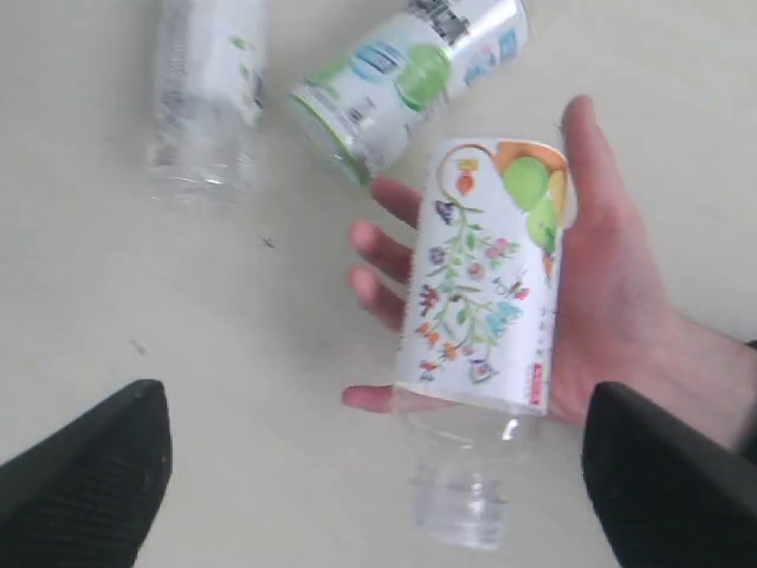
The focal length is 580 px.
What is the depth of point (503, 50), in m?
0.350
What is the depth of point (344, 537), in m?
0.337
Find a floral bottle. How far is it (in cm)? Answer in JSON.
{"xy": [479, 285], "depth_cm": 20.6}
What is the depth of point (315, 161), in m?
0.396
